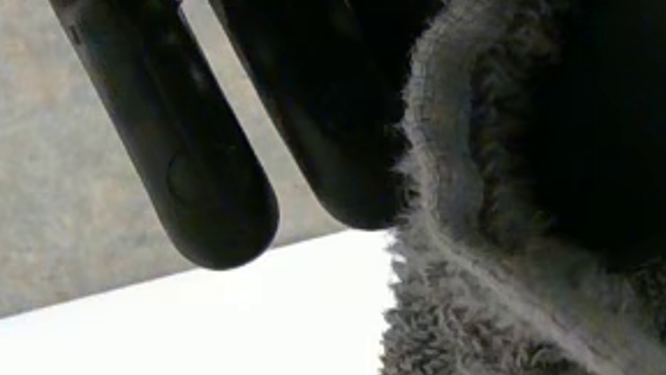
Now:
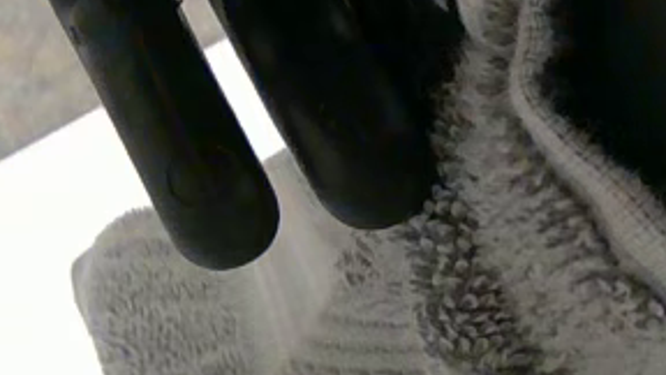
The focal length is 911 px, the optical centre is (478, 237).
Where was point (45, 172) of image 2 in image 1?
[115, 324]
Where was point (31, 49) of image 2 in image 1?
[141, 205]
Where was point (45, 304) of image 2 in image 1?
out of view
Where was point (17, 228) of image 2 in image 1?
out of view
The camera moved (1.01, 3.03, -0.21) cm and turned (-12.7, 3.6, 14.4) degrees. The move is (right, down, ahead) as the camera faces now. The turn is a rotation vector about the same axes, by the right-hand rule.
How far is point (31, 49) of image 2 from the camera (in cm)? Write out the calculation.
In image 1: (141, 205)
Lens distortion: small
Without the rotation = (141, 205) rotated by (12.7, -3.6, -14.4) degrees = (43, 95)
Shift in y = 95 - 49 = 46 px
Pixels from centre = 95 - 237 = -142 px
Depth = (focal length × move down - pixels from centre × move ahead) / shift = (911 × 3.03 - (-142) × (-0.21)) / 46 = (2760.33 - 29.82) / 46 = 2730.51 / 46 = 59.4 cm
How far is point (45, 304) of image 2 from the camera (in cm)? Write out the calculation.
In image 1: out of view, so can't triangulate
Estimated depth ≈ 42.3 cm
